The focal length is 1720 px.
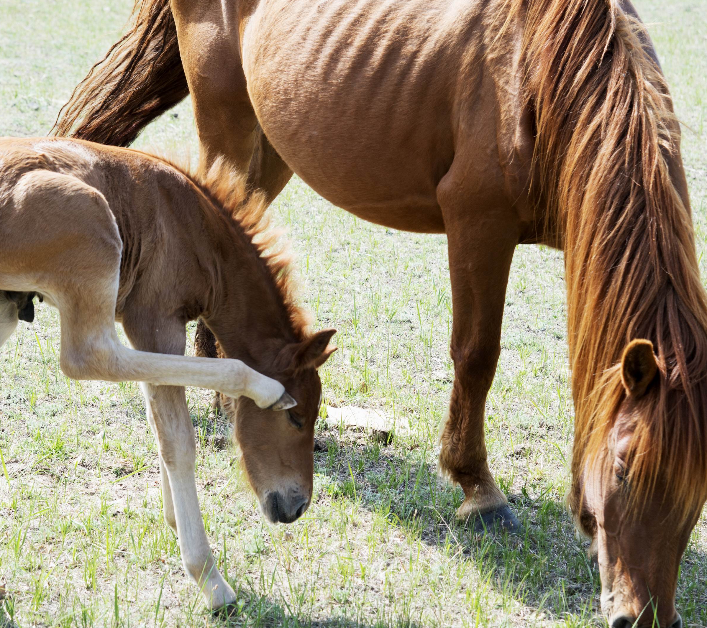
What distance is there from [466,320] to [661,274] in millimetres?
1757

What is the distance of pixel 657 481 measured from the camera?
5.11 m

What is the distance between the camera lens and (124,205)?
6406mm

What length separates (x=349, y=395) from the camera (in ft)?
31.3

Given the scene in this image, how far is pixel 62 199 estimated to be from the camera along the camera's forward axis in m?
5.75

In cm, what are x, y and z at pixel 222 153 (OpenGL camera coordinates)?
(-73, 90, -960)

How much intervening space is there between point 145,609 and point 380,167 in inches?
98.2

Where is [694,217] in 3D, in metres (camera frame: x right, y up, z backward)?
(2.85, 0.81, -14.39)

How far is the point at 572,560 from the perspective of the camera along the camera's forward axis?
6958 millimetres

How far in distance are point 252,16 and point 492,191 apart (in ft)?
8.91

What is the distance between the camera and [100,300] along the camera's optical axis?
5.86m

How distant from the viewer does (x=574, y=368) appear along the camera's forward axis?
590 cm

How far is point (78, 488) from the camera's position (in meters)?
7.66

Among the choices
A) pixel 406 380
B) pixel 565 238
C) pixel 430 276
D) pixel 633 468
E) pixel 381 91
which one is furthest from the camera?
pixel 430 276

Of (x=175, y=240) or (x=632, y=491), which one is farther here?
(x=175, y=240)

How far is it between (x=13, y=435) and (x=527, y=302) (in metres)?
4.47

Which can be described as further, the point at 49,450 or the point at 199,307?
the point at 49,450

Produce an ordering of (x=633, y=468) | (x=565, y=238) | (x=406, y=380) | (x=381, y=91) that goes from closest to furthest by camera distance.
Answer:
(x=633, y=468) < (x=565, y=238) < (x=381, y=91) < (x=406, y=380)

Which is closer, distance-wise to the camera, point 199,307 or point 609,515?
point 609,515

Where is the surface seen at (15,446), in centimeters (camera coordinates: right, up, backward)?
(-160, -63, -811)

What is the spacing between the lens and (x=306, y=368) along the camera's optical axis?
6653 millimetres

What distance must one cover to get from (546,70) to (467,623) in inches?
79.2

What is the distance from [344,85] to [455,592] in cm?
253
